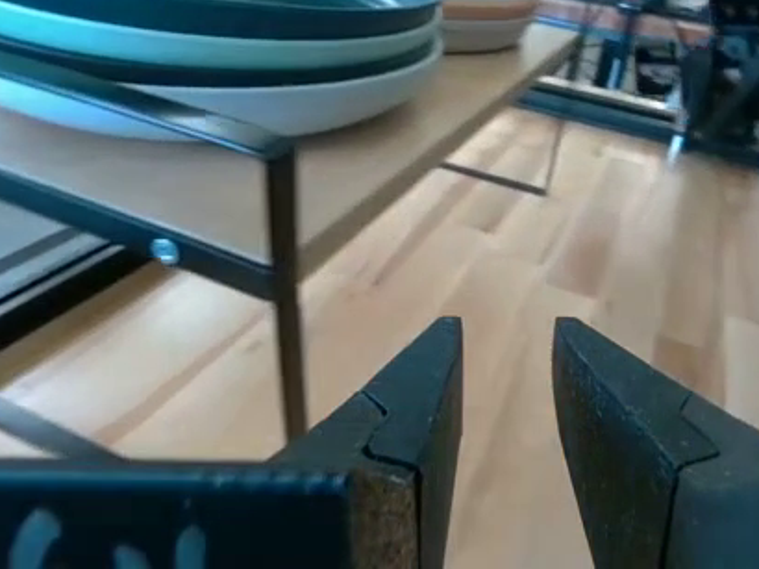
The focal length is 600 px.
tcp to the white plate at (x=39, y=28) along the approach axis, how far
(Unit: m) 0.070m.
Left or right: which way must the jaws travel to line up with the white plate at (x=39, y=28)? Left.
